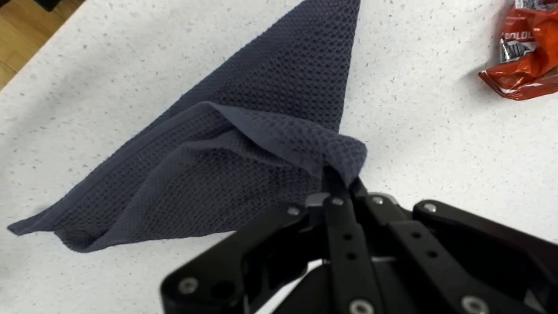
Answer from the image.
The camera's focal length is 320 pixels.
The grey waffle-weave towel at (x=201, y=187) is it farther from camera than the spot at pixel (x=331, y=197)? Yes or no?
Yes

